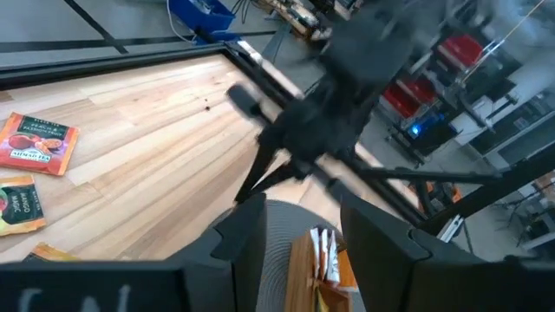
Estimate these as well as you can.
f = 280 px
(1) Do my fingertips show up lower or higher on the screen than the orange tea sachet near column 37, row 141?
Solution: In the picture, the fingertips appear lower than the orange tea sachet near column 37, row 141.
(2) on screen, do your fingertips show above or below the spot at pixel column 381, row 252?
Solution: In the photo, the fingertips are above the spot at pixel column 381, row 252.
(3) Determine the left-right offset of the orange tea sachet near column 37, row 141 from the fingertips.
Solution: Lining my fingers up with the orange tea sachet near column 37, row 141 takes a sideways move of 28.9 centimetres left.
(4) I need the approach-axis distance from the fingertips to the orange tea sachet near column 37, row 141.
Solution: The along-axis distance from the fingertips to the orange tea sachet near column 37, row 141 works out to 20.9 centimetres.
